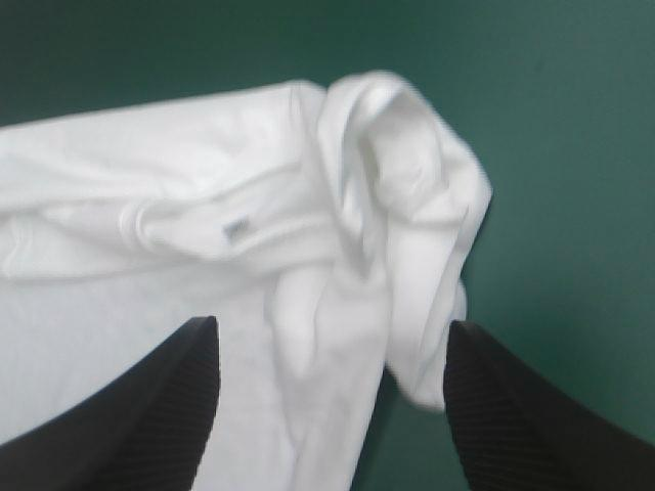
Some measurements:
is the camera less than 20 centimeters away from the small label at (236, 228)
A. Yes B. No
B
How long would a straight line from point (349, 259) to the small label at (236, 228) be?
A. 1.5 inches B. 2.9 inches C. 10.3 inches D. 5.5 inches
B
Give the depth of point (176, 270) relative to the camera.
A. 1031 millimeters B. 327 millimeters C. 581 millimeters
B
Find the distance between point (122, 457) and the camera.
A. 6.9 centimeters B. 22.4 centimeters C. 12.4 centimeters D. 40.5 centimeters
A
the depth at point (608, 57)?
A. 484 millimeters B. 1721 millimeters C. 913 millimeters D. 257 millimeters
D
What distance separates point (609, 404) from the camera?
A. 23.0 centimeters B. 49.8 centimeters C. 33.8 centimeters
A
